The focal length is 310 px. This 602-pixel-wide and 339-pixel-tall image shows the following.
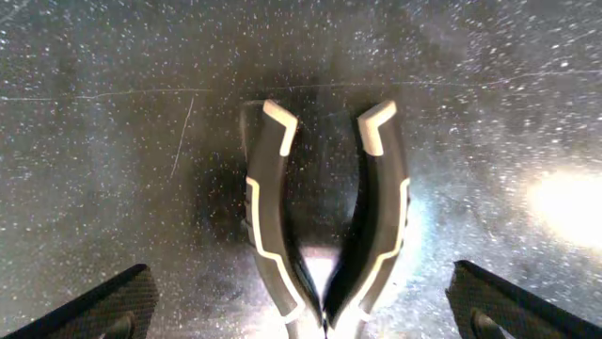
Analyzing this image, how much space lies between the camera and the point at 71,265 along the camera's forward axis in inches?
4.72

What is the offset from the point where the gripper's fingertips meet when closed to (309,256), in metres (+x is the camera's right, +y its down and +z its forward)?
(0.006, -0.001, 0.026)

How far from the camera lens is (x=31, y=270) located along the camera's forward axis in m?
0.12

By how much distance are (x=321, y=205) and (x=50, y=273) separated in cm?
11.1

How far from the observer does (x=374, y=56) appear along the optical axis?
108 millimetres

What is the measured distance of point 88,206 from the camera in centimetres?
11.5

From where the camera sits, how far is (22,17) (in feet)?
0.34

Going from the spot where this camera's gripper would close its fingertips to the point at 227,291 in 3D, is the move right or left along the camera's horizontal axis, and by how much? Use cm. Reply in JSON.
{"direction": "left", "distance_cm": 2.8}

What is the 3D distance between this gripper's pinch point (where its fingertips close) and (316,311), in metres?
0.03

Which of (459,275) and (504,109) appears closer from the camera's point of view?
(459,275)

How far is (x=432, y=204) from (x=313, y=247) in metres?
0.05

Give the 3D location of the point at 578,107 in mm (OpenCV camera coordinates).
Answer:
(108, -24, 115)

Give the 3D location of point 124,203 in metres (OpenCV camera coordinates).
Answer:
(-0.065, 0.013, 0.116)

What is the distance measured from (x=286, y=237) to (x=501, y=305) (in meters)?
0.06

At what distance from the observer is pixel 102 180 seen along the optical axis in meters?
0.11

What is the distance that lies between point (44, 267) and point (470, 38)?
184mm

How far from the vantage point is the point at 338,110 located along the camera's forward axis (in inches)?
4.37

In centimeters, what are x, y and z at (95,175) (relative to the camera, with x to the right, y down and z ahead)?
(-7.4, 0.2, 11.3)

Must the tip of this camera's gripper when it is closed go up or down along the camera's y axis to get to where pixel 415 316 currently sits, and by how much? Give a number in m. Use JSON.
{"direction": "down", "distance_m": 0.027}

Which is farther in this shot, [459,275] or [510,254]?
[510,254]

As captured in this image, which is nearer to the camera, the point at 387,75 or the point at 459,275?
the point at 459,275

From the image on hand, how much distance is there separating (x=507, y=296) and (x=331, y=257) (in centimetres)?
6.3

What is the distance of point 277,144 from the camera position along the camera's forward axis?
0.321ft

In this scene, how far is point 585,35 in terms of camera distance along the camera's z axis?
0.11 meters

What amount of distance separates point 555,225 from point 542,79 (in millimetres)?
59
